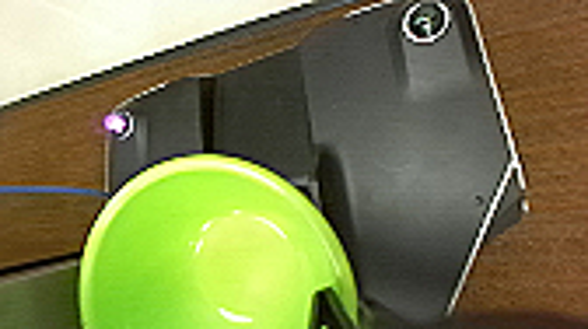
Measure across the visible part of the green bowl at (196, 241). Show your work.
Physical size ≈ 12.2 cm
Edges: (89, 241), (337, 241)
Size in pixels = 337 - 89 = 248 px
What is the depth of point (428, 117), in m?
0.39
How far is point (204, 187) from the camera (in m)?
0.16
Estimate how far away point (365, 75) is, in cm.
42.7
